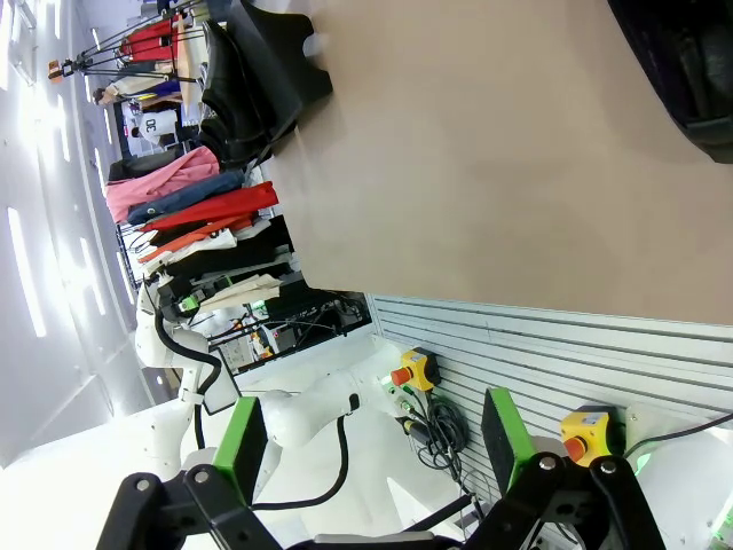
Query: Judge whether the spot at pixel column 444, row 185 lies more than 230 millimeters away from the camera.
1: Yes
2: No
Result: 1: Yes
Query: what depth is the shoe @ column 687, row 68 at
1: 533 millimeters
2: 299 millimeters
3: 168 millimeters
4: 94 millimeters
Result: 3: 168 millimeters
Query: closer one? the spot at pixel column 347, row 207 / the spot at pixel column 414, row 136
1: the spot at pixel column 414, row 136
2: the spot at pixel column 347, row 207
Result: 1: the spot at pixel column 414, row 136
Query: So how far away from us is the spot at pixel column 649, row 284 in this picture?
1: 284 millimeters
2: 180 millimeters
3: 448 millimeters
Result: 1: 284 millimeters
Query: Give me the depth of the spot at pixel column 694, row 429.
1: 761 millimeters
2: 80 millimeters
3: 170 millimeters
4: 360 millimeters
Result: 4: 360 millimeters
Query: Q: distance between the spot at pixel column 694, row 429 and the spot at pixel column 652, row 327?
1: 139 millimeters
2: 197 millimeters
Result: 1: 139 millimeters
Query: Tell me the distance from the viewpoint to the spot at pixel column 652, row 327.
1: 420 millimeters
2: 710 millimeters
Result: 1: 420 millimeters
